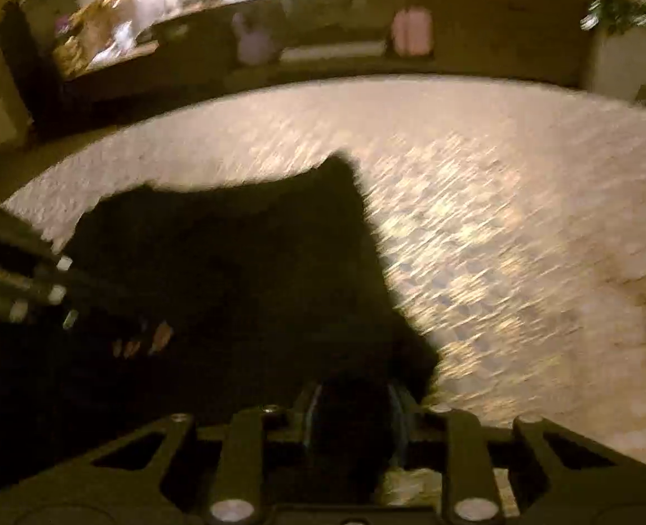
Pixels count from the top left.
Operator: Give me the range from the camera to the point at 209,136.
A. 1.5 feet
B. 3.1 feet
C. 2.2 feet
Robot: A.
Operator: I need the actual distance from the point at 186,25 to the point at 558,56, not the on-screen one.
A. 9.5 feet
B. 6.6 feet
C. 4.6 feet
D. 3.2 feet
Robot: C.
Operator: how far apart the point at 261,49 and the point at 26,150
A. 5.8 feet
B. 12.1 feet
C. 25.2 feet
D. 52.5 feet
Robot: A.
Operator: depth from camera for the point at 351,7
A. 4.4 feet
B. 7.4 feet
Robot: A.
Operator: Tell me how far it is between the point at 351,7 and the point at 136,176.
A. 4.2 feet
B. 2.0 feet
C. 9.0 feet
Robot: A.
